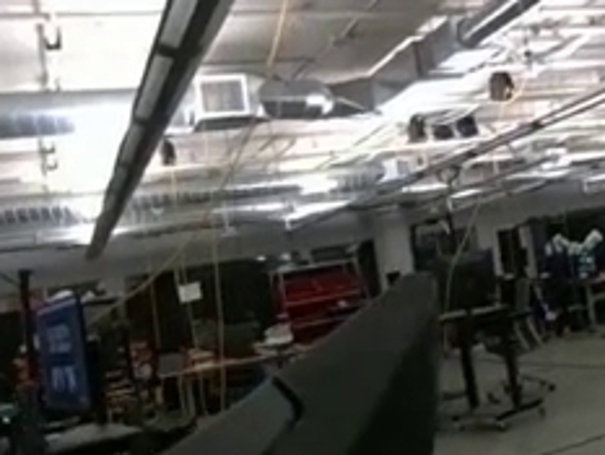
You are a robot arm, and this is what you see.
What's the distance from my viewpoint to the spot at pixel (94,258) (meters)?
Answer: 6.016 m
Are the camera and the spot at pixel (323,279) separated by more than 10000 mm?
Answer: Nope
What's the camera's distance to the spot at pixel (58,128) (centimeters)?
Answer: 562.6 cm
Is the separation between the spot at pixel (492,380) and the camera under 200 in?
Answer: Nope
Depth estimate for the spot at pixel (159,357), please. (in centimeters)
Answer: 591.7 cm
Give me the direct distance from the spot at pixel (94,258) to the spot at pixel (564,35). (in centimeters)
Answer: 347.9 cm
